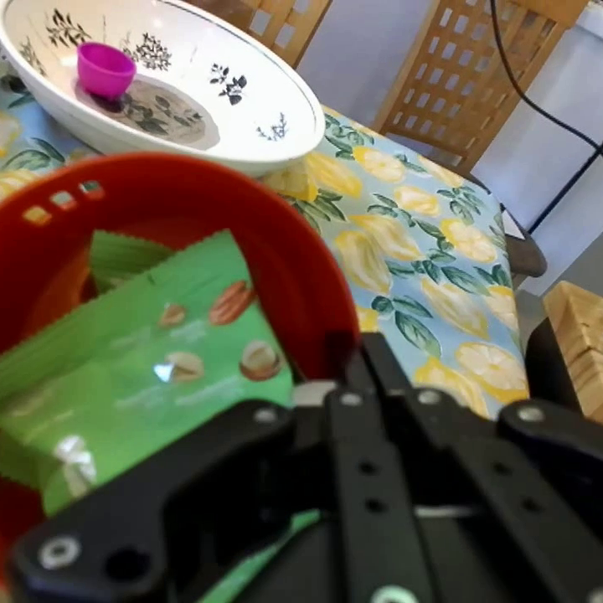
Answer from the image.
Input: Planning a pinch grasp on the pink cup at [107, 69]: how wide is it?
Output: 5.2 centimetres
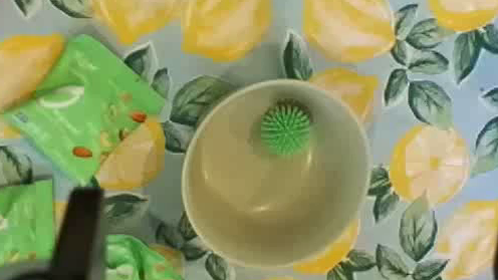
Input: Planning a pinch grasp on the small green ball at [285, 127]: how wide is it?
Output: 3.9 centimetres
